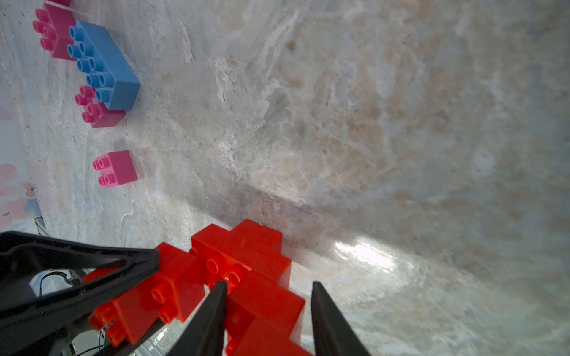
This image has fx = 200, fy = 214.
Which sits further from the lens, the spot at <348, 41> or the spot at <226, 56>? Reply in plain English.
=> The spot at <226, 56> lies farther out.
